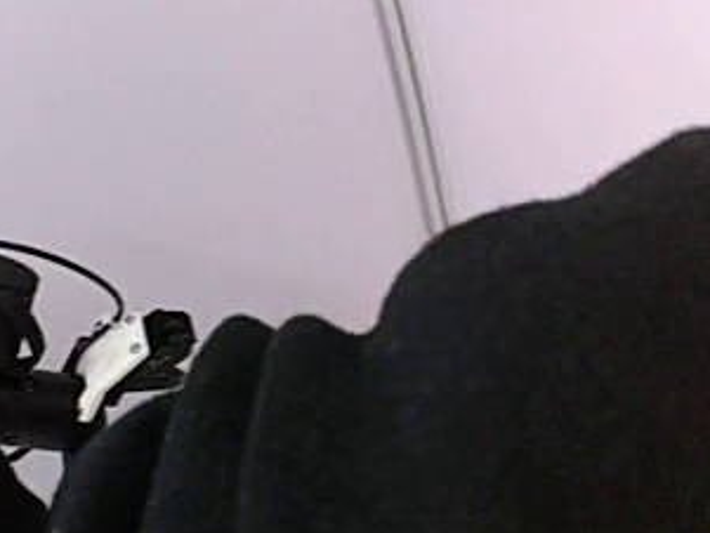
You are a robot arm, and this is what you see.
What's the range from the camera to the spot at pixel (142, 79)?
29.9 inches

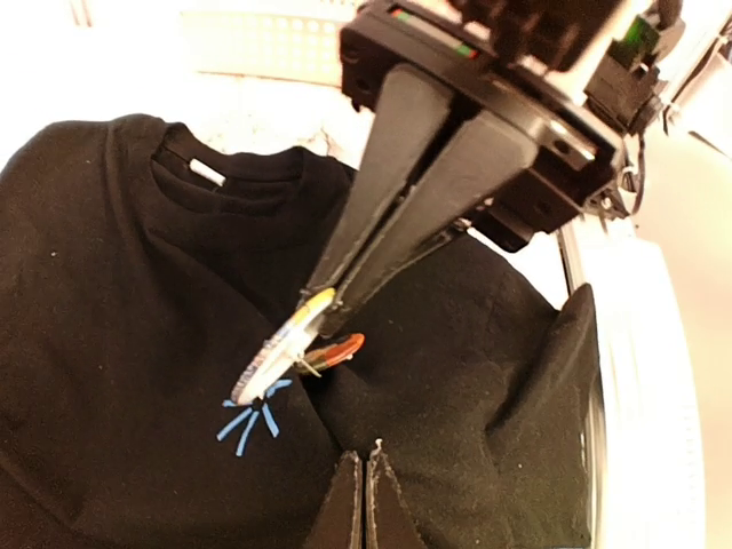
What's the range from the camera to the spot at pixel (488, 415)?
8.7 inches

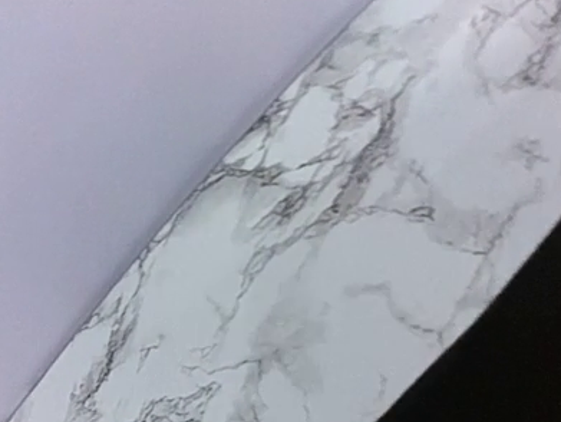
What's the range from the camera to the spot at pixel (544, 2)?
8.8 inches

